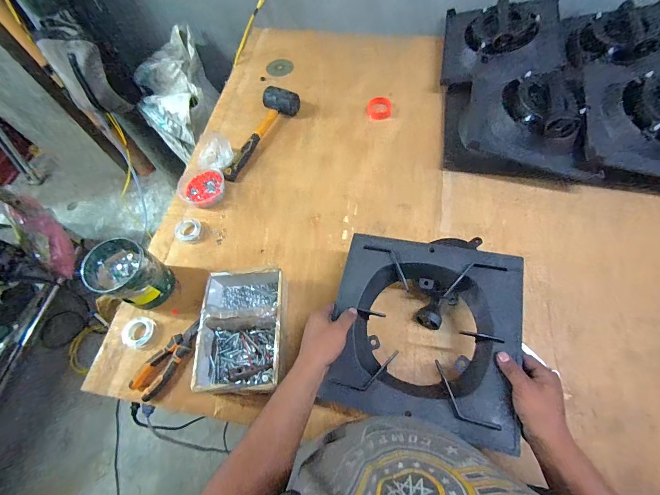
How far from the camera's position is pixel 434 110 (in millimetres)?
901

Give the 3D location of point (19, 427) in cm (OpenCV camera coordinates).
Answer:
(-120.7, 69.8, 120.9)

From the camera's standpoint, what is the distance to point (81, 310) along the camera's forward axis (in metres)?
1.452

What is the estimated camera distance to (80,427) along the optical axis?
4.141 feet

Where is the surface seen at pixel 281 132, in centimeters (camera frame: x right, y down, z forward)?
(-13.7, -32.5, 87.9)

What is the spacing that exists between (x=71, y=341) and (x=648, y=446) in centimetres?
193.9

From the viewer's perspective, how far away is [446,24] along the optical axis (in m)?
0.989

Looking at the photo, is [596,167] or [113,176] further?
[113,176]

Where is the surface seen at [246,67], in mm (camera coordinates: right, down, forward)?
(-275, -595, 1030)

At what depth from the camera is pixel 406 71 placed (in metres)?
0.976

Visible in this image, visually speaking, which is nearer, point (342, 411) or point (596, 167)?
point (342, 411)

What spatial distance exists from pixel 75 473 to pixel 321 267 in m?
1.369

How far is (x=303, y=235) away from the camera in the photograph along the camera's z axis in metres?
0.739

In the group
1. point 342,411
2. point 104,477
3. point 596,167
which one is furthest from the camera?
point 104,477

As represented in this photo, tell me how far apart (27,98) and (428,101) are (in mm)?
1805

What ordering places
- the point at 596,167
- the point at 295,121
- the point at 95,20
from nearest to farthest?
the point at 596,167
the point at 295,121
the point at 95,20

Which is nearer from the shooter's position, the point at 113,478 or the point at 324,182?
the point at 324,182

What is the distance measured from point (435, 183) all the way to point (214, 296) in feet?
1.923

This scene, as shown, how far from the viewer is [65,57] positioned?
1007 millimetres

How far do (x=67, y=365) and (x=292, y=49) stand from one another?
5.357 feet

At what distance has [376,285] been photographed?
0.574 metres

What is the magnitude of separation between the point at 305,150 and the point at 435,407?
0.673 meters

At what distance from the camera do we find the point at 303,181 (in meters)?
0.808
